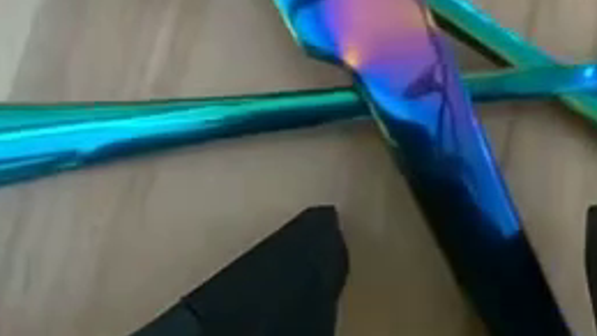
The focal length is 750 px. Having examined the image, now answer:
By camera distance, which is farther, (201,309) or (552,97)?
(552,97)

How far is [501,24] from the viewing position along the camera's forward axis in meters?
0.108

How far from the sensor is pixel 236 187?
104 mm

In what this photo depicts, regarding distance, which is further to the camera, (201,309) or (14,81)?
(14,81)

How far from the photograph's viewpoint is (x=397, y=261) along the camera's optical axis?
4.10 inches

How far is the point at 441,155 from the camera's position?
0.315 feet

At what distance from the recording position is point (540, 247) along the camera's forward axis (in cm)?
10.5

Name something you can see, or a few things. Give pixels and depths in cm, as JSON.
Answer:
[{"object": "knife", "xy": [413, 90], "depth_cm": 9.6}]

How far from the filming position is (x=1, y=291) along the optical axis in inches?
3.97

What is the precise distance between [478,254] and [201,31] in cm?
4.8

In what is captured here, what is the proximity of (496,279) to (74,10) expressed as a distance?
67 mm

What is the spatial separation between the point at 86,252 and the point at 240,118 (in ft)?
0.086

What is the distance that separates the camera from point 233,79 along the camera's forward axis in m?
0.105

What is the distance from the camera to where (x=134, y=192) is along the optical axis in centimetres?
10.3

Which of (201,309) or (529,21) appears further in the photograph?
(529,21)

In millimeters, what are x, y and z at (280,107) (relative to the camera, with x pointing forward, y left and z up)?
(101, 2, 8)

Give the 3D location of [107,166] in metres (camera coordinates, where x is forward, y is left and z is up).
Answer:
(0.103, 0.025, 0.000)
